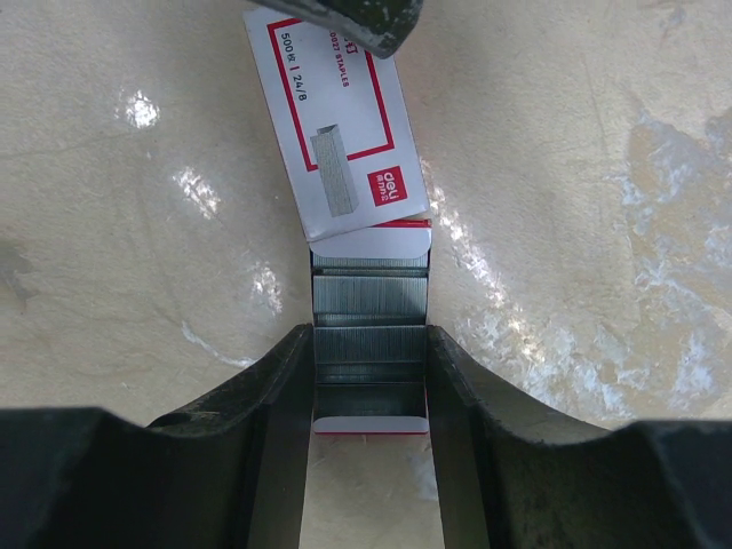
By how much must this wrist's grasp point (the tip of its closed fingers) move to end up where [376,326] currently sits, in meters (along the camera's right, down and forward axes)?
(0.002, -0.004, -0.010)

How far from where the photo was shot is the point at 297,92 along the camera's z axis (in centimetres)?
12.3

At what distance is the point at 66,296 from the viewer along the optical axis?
0.148m

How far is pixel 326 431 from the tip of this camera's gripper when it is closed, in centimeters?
3.4

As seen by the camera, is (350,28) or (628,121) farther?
(628,121)

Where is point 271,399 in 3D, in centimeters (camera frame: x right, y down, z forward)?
(-1.9, 2.2, 8.4)

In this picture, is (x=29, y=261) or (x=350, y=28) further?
(x=29, y=261)

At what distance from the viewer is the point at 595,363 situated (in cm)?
15.8

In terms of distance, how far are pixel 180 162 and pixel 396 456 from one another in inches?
4.88

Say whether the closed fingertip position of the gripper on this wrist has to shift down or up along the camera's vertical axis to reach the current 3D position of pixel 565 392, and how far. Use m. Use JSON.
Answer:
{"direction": "down", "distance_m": 0.022}

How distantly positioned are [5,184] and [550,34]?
18.0cm

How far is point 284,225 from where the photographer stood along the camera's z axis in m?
0.147

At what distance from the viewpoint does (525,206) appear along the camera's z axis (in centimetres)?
14.9

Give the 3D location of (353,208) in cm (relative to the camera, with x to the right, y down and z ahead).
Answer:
(-0.6, -2.1, 13.0)

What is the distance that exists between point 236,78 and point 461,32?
2.83 inches

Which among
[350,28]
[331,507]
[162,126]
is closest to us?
[350,28]

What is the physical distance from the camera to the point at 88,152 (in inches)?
5.55

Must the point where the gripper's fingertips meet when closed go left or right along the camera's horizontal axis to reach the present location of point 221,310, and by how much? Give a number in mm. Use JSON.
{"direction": "left", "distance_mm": 50}

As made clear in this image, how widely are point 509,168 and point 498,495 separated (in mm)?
111

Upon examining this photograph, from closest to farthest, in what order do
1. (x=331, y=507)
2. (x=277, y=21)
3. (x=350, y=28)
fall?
(x=350, y=28), (x=277, y=21), (x=331, y=507)

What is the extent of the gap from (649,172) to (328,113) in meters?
0.108

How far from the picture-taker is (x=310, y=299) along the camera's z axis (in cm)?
15.1

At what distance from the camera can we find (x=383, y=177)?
12.9cm

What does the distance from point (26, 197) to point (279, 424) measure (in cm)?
12.3

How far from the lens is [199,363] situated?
15.3 cm

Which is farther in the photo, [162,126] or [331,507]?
[331,507]

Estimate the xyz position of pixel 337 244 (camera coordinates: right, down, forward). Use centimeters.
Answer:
(-1.1, -1.1, 13.4)
